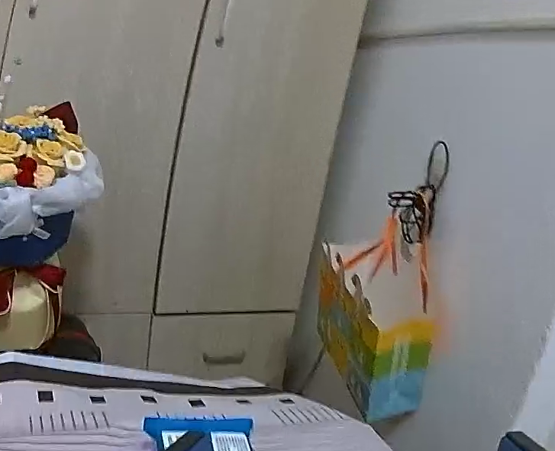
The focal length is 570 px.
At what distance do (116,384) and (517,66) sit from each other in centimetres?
71.8

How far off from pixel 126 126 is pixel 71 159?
0.267m

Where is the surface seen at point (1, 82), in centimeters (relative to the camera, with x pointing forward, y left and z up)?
(88.7, 48.0, 26.0)

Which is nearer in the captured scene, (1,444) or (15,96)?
(1,444)

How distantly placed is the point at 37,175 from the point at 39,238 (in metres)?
0.094

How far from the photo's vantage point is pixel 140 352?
3.758 ft

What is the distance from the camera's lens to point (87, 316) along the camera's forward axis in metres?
1.071

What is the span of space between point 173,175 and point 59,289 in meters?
0.341

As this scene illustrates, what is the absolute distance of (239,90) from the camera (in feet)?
3.609

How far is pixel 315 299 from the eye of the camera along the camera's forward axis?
1.262 metres

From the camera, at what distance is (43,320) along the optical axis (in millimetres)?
823

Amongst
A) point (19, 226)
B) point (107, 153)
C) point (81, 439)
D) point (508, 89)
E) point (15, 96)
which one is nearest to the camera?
point (81, 439)

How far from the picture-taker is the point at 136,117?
1020mm

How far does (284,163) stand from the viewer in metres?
1.189

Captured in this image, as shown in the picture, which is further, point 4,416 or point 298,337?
point 298,337

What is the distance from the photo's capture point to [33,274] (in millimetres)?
805

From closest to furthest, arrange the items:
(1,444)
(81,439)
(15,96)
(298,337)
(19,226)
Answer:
(1,444), (81,439), (19,226), (15,96), (298,337)

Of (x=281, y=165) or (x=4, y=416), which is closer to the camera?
(x=4, y=416)

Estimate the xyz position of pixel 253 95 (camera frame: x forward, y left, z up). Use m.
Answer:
(1.114, 0.052, 0.260)

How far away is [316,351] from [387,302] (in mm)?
473

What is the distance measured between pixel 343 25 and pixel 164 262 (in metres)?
0.616

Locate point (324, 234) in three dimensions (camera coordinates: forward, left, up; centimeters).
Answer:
(128.0, -10.4, -2.0)

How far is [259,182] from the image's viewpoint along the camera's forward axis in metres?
1.176
